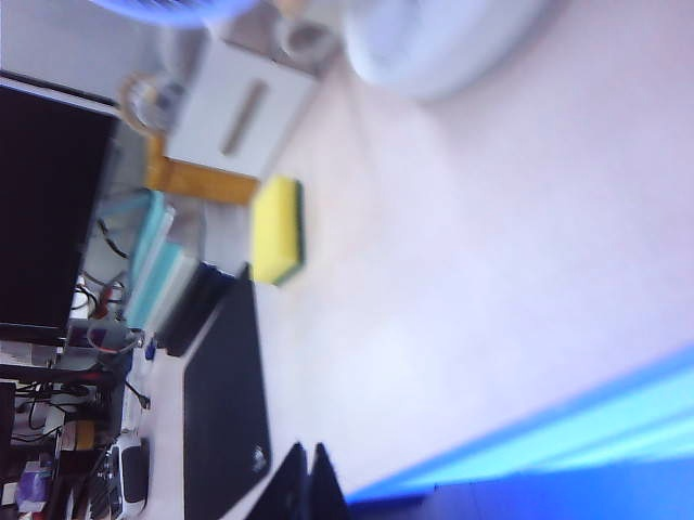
Pixel (226, 442) is how far from the camera (m)? No need to be exact. -> approximately 0.61 meters
From where this photo was taken, how far away is pixel (170, 250) (m)? No need to be exact. -> approximately 0.68 meters
How far from the camera would you say pixel (210, 430) is (m)? No need to be exact. -> approximately 0.67 meters
Need depth of pixel (360, 206) from the camera. (in m) No need to be exact. -> approximately 0.42 meters
How far from the camera would you say pixel (606, 190) is (m)? No need to be exact. -> approximately 0.23 meters
